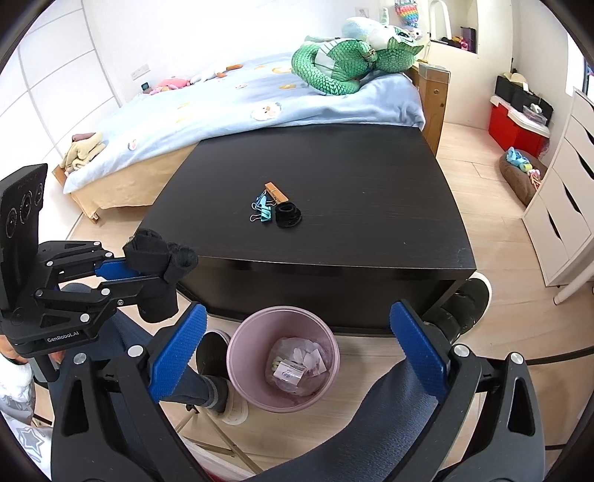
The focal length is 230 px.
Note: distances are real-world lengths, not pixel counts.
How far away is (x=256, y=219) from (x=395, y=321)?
27.6cm

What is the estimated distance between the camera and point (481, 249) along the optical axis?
0.631m

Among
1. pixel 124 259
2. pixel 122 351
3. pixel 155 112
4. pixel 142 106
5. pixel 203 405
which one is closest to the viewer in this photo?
pixel 124 259

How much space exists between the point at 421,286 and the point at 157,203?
53.5cm

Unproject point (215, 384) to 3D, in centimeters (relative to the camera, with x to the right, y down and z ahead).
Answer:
(-18.9, 33.4, 42.8)

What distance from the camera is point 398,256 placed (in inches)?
10.46

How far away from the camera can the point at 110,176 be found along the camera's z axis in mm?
743

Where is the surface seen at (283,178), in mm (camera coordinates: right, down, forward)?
(-23, -110, 394)

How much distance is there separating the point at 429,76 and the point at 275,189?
0.435 metres

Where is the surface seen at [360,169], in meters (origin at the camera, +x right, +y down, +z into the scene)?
(0.112, -0.125, 0.378)

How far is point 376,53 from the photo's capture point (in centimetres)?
42.4

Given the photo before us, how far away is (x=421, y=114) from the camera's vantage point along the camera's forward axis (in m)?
0.421

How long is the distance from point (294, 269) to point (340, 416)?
0.447m

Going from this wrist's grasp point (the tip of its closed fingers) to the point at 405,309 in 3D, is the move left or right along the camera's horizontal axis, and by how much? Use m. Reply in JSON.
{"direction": "right", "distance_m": 0.050}

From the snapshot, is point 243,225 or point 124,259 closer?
point 124,259

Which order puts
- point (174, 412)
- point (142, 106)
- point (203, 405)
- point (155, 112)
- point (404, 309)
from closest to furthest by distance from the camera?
point (404, 309) → point (203, 405) → point (174, 412) → point (155, 112) → point (142, 106)

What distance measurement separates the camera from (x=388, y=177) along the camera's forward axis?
0.356 metres

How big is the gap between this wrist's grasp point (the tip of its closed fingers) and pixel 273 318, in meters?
0.355

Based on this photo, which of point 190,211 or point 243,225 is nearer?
point 243,225

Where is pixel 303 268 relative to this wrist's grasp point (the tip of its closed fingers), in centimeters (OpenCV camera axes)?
(0.8, -0.1, 16.0)

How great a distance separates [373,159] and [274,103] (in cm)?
33.2

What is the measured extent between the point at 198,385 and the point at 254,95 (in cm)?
88.3

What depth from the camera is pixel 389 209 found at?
1.025ft

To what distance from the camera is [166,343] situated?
2.86 inches

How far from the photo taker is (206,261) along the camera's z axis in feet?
1.071

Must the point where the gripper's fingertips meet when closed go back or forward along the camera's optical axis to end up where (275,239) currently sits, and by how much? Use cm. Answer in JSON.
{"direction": "forward", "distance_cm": 18.6}

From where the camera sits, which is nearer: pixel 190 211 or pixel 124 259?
pixel 124 259
